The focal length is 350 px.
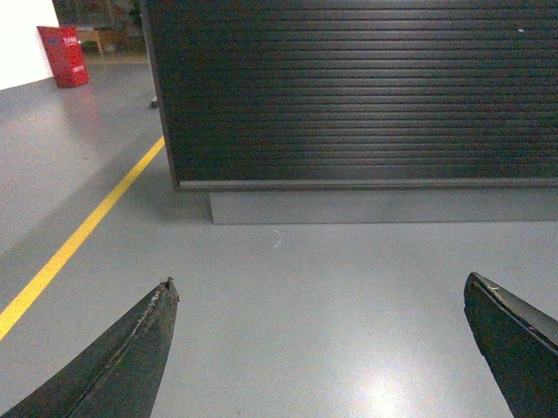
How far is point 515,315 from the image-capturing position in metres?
0.079

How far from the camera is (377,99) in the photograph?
0.900 meters

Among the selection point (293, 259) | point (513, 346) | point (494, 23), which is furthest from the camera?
point (293, 259)

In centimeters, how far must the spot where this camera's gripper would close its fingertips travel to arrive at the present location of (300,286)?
85.7

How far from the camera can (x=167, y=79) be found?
0.858m

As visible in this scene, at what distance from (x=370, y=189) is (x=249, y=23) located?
54.0cm

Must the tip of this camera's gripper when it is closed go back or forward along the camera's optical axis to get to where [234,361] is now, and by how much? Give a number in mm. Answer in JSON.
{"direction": "forward", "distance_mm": 636}

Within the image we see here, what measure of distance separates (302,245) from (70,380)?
3.466 feet

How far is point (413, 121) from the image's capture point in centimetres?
93.0

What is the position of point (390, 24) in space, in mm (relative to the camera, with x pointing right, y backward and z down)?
(243, -827, -454)

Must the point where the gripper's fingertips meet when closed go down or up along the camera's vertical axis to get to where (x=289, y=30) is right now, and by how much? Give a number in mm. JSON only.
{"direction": "up", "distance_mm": 465}

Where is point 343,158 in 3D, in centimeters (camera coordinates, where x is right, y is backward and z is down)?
(15.4, -97.6, -16.2)

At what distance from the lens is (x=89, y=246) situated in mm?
1093

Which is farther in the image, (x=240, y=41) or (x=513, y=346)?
(x=240, y=41)

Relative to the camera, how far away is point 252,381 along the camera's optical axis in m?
0.697

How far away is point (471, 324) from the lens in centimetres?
9.7

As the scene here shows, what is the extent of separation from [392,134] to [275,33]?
1.290 ft

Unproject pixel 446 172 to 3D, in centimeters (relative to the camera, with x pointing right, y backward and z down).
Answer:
(45.4, -99.8, -12.4)

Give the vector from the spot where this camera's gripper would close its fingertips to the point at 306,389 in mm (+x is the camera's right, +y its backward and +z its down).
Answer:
(29, -583, 318)

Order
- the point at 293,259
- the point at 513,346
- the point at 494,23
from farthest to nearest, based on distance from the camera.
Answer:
the point at 293,259 > the point at 494,23 > the point at 513,346

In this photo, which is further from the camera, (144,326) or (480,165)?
(480,165)

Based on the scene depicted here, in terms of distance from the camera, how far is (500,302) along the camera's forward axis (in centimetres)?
8.4

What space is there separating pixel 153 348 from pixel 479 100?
3.361 ft

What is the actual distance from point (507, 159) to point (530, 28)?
328 mm

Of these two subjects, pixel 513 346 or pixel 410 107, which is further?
pixel 410 107

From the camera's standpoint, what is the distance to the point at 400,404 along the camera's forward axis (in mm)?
658

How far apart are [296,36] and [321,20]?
0.067 meters
